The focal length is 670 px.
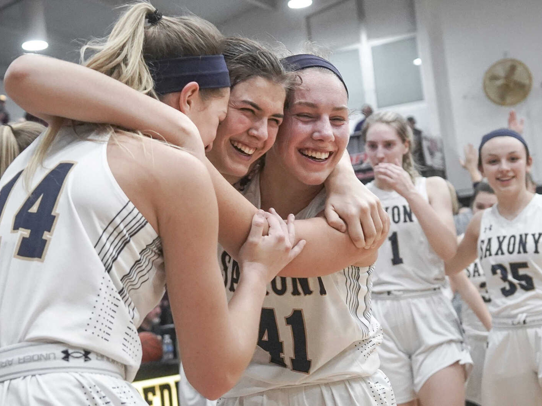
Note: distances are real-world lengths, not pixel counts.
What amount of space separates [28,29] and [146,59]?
10.1 m

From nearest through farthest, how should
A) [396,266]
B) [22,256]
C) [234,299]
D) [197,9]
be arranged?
[22,256] < [234,299] < [396,266] < [197,9]

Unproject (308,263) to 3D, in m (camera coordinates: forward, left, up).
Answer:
(2.07, -0.12, -0.19)

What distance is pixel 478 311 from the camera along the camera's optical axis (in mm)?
5455

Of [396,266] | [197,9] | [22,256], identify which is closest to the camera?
[22,256]

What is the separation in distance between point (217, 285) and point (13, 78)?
2.27 feet

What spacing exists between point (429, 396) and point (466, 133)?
29.1 feet

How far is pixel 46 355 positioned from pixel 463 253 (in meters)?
4.04

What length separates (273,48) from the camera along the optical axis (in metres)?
2.59

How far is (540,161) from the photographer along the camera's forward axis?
39.6ft

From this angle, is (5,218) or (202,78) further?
(202,78)

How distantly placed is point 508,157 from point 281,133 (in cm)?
288

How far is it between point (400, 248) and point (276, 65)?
2867mm

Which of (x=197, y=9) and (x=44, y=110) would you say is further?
(x=197, y=9)

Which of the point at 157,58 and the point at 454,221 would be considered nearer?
the point at 157,58

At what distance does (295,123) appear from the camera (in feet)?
8.04

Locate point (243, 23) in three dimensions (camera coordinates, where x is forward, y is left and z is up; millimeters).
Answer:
(13190, 551, 3538)

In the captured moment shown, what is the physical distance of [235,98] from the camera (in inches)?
91.4

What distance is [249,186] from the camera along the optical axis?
8.50 feet

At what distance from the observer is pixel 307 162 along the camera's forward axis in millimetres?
2428

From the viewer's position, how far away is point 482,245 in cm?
480

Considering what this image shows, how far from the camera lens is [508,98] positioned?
483 inches

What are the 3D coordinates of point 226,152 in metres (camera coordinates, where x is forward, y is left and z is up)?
(2.37, 0.16, 0.18)
